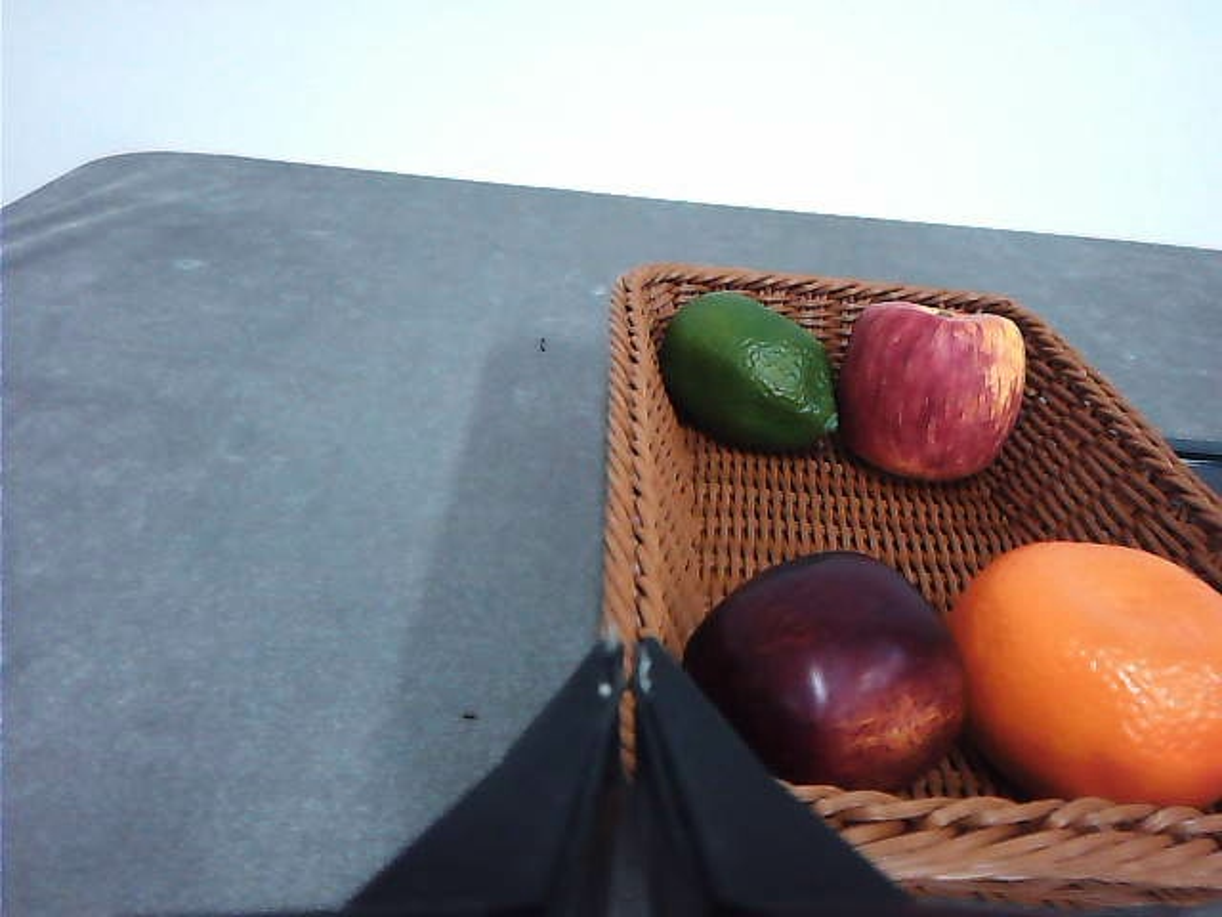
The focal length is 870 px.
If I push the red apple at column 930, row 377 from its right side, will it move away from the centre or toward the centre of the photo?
toward the centre
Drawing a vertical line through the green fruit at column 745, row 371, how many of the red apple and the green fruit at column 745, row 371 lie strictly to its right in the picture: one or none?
one
